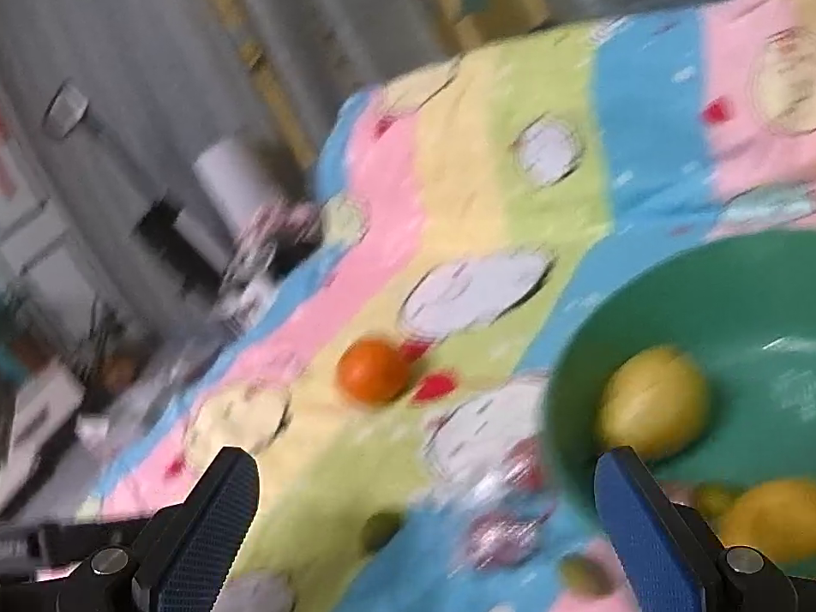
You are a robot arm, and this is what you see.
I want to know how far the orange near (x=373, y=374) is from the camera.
16.8 inches
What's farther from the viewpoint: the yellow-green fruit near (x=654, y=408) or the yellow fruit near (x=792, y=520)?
the yellow-green fruit
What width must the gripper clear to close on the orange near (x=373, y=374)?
2.3 inches
